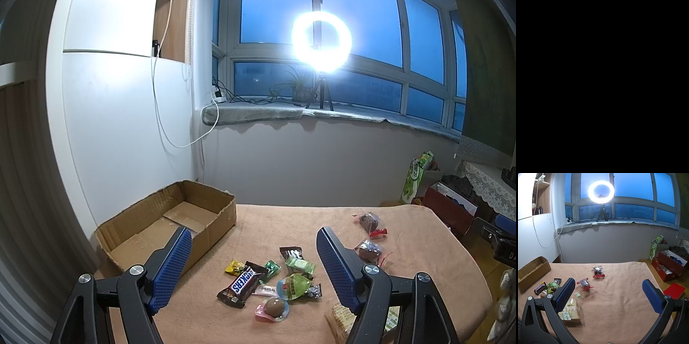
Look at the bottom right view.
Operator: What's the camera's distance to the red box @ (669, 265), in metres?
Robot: Maybe 0.556m.
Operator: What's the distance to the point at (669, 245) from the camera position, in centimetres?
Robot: I'd estimate 69.5cm.
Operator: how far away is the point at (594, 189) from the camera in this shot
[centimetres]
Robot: It's roughly 61.6cm from the lens.
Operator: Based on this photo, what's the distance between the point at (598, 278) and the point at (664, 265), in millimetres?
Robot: The distance is about 653mm.
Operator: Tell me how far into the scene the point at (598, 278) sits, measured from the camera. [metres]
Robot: It's 0.365m away.
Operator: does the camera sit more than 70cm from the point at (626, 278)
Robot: no
